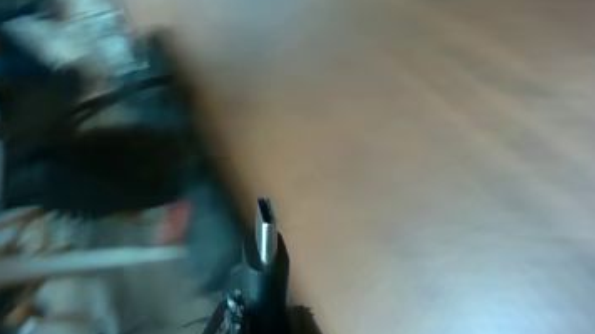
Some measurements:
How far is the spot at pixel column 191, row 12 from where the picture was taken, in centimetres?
approximately 48.2 cm
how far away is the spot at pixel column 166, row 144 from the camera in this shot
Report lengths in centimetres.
approximately 40.6 cm
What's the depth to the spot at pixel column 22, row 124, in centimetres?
approximately 33.1 cm
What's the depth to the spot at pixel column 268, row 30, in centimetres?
approximately 39.3 cm
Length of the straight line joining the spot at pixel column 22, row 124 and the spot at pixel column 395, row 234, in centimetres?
approximately 23.6 cm
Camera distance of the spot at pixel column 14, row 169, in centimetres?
approximately 31.5 cm
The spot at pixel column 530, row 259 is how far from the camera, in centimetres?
approximately 24.5 cm
